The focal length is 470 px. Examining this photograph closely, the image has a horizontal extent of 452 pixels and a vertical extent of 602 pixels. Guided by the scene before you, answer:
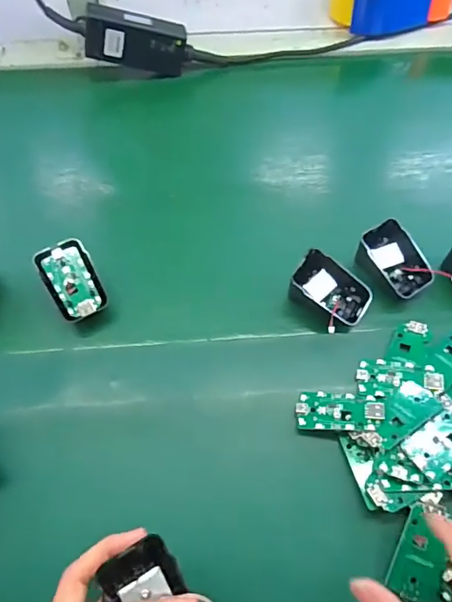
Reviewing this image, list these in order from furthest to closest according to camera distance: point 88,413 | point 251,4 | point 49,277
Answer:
point 251,4 > point 49,277 > point 88,413

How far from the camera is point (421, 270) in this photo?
1.386 ft

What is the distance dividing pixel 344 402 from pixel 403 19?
0.549 m

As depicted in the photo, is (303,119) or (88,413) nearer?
(88,413)

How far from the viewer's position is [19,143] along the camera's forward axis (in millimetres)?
560

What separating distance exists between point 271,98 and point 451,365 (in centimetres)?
46.2

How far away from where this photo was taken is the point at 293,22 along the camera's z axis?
2.125 feet

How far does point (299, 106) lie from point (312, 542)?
1.909 feet

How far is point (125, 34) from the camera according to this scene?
551mm

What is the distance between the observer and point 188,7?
69.3 cm

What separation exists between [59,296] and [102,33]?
333 millimetres

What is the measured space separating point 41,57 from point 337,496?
0.618 m

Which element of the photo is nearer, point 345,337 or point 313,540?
point 313,540

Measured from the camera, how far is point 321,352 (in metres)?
0.395

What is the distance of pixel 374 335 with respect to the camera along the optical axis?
0.403 metres

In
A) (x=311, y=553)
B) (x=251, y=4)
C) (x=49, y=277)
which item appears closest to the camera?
(x=311, y=553)

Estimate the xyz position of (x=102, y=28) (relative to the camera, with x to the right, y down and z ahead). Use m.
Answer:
(-0.140, -0.309, 0.542)

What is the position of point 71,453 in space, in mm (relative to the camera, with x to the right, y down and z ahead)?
(-120, 119, 360)

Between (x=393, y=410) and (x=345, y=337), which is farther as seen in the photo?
(x=345, y=337)

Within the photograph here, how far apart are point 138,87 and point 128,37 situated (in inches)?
2.77

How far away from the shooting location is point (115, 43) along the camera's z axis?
1.819 feet

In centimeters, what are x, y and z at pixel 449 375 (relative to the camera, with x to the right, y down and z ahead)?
(18.0, 6.1, 37.4)

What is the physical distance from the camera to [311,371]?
389mm
